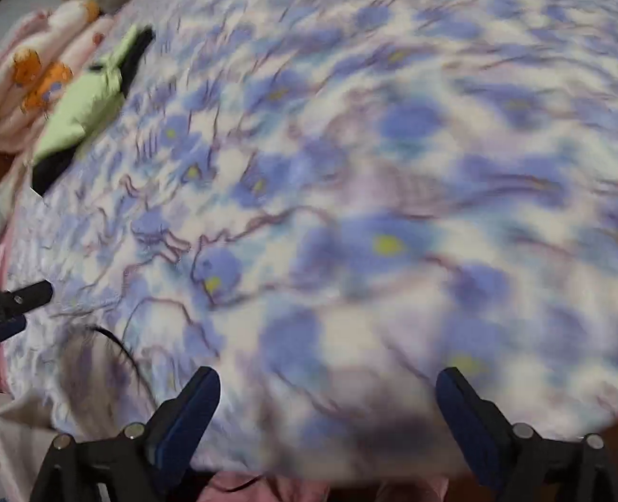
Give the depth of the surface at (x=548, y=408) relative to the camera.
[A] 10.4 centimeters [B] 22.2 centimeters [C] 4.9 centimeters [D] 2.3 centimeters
A
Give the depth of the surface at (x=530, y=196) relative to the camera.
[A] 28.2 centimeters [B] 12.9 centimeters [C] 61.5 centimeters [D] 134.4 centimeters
B
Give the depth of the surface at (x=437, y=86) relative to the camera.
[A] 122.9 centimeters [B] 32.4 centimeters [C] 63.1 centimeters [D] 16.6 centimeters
D
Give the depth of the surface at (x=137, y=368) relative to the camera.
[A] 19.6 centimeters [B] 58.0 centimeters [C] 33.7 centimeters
A
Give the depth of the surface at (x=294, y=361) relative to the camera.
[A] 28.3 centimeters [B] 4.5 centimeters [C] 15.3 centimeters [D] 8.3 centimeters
C
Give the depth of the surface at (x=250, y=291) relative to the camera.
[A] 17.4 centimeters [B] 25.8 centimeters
A
